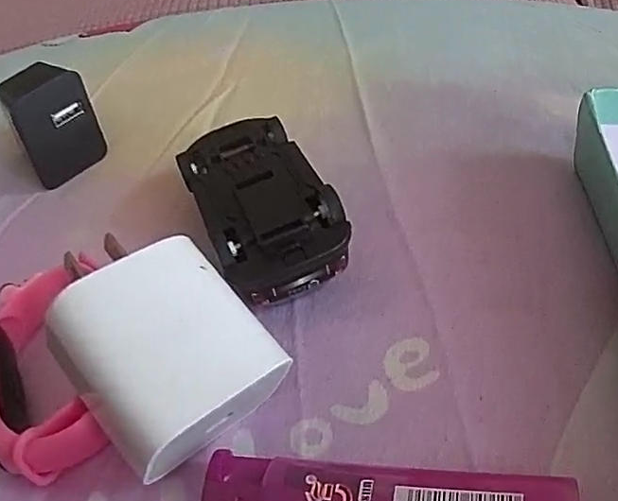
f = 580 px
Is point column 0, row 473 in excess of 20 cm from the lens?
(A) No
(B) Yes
(A) No
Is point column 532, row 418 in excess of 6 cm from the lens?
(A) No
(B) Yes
(B) Yes
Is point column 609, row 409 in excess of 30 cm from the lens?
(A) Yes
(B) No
(B) No
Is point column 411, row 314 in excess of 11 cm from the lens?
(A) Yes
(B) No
(A) Yes
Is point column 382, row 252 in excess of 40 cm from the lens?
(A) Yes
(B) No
(B) No
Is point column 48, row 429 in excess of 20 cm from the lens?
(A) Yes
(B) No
(B) No
